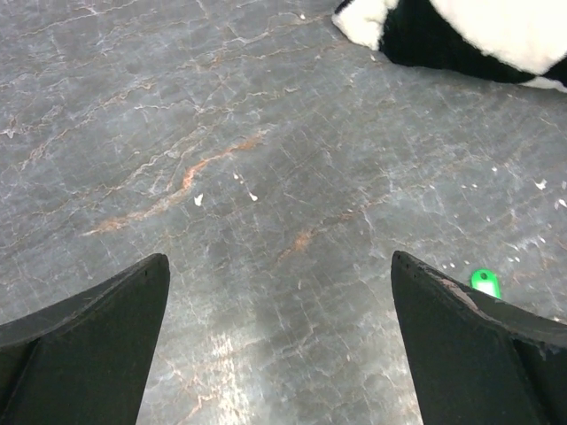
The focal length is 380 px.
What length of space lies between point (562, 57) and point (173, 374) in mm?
384

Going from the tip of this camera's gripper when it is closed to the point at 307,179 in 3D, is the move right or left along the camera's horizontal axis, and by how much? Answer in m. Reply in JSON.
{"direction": "right", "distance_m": 0.024}

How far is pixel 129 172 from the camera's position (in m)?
0.33

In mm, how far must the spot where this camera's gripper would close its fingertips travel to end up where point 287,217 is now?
185

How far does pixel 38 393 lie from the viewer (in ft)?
0.23

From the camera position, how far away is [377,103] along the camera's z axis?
35.8 cm

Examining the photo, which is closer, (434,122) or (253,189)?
(253,189)

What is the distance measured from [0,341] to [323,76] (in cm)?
33.9

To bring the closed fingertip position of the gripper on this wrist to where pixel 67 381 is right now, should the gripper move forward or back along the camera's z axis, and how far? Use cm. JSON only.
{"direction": "back", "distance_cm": 7.0}

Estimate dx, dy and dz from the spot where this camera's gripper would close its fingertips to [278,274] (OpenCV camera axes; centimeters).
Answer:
(-0.2, 3.3, 17.4)

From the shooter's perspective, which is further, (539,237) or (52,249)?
(539,237)

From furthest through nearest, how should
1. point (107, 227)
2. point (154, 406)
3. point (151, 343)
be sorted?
1. point (107, 227)
2. point (154, 406)
3. point (151, 343)

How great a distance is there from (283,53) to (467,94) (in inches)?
7.07

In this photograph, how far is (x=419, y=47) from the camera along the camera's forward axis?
0.33 m

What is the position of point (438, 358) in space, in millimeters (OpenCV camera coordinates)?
(42, 40, 105)

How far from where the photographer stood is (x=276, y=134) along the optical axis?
13.63 inches

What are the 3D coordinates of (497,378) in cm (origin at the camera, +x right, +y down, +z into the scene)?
(4.3, 3.3, 7.6)

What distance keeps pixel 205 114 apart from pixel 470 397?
31.1 cm

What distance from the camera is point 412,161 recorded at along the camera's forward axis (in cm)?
34.9

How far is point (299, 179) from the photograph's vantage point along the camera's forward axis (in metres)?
0.34

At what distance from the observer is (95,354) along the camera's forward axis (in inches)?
3.59

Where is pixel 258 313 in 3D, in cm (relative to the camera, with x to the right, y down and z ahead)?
(-2.1, 8.4, 31.7)

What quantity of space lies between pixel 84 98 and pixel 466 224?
0.36 metres

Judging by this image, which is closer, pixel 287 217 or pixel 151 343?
pixel 151 343

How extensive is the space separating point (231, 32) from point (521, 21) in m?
0.24

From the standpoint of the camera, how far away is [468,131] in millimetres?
358

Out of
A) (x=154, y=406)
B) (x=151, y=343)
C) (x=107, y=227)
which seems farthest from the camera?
(x=107, y=227)
